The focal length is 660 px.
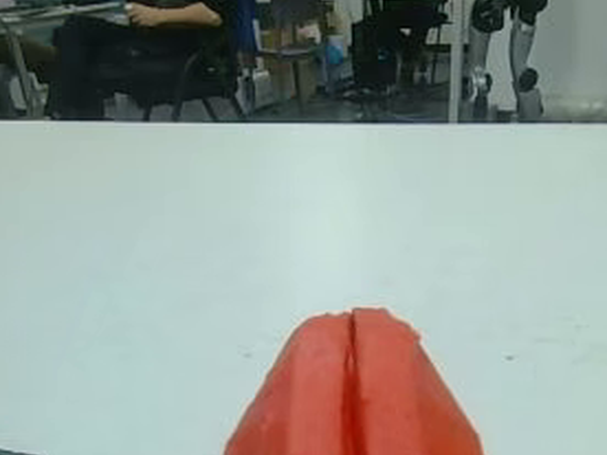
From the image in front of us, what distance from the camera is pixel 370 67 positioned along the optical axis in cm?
327.1

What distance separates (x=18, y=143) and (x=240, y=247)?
39.7 cm

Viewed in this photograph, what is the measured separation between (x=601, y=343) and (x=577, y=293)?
0.045 meters

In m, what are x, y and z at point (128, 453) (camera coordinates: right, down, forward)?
(-0.059, 0.075, 0.214)

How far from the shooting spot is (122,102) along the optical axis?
8.335ft

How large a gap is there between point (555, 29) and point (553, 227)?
2435mm

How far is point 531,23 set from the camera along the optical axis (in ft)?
7.877

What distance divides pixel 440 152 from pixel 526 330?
0.937 ft

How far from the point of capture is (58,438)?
22.7 centimetres

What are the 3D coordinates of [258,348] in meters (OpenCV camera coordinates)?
(-0.019, 0.050, 0.274)

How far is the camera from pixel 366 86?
329.9 centimetres

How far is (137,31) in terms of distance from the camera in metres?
2.436

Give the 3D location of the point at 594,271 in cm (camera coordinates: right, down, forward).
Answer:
(13.9, 2.0, 30.9)

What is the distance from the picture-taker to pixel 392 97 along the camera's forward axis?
128.09 inches

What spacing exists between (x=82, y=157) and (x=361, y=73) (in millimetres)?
2791

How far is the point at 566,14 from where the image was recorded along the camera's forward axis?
8.298 ft

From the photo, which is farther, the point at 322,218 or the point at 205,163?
the point at 205,163

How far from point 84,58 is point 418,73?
4.998ft

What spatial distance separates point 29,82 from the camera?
107.89 inches
